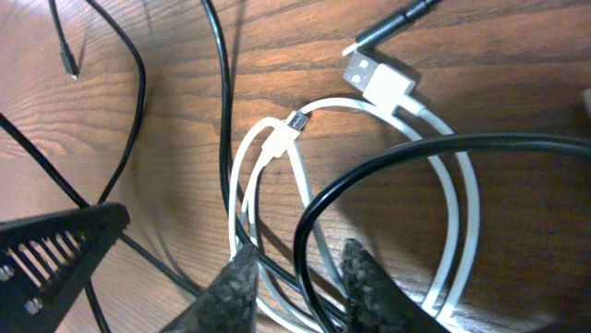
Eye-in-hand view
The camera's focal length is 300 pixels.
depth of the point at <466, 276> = 95 mm
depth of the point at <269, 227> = 145 mm
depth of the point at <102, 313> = 252 mm
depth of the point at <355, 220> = 119 mm
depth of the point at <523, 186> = 87 mm
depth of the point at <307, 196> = 130 mm
